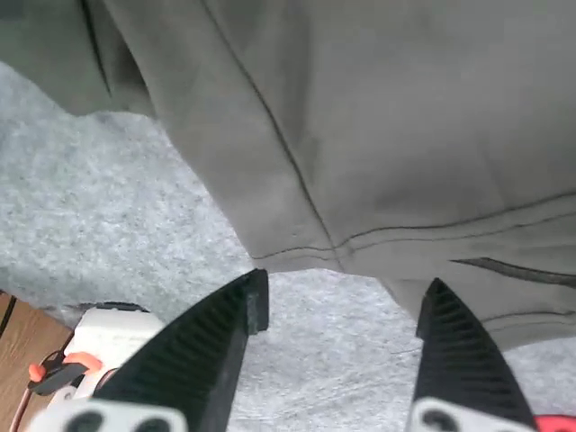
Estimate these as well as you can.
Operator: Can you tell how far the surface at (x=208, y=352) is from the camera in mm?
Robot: 94
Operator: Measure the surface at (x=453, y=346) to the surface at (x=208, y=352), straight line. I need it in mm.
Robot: 57
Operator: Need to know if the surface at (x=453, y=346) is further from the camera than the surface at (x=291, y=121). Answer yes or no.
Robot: no
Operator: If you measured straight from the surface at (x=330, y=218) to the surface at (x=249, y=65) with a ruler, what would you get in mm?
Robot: 69
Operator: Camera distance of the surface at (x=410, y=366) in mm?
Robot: 231
